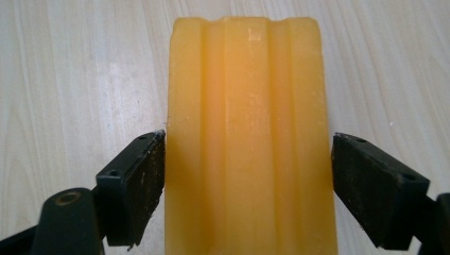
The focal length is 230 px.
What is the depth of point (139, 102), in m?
0.189
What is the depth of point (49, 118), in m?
0.186
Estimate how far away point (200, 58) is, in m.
0.112
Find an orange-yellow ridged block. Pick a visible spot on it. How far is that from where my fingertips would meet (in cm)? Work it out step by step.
Where the fingertips would meet: pixel (242, 140), depth: about 11.2 cm
Orange-yellow ridged block: pixel (248, 183), depth: about 10.1 cm
Ahead = object depth - fingertip depth = 10.1 - 11.2 = -1.1 cm
Right of the fingertips: about 0.2 cm
Down from the fingertips: about 1.8 cm
Distance = sqrt(ahead^2 + right^2 + down^2) = sqrt((-1.1)^2 + 0.2^2 + 1.8^2) = 2.1 cm
